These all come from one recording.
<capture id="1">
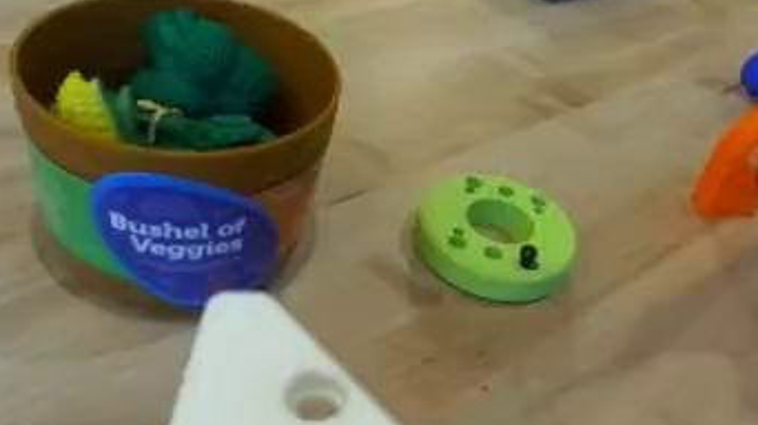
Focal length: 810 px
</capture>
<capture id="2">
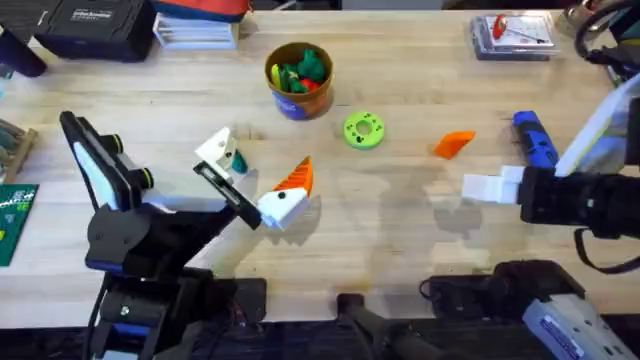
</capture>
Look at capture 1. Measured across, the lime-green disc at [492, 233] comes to 8.8 cm.
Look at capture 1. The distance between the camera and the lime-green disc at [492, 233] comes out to 45.0 cm.
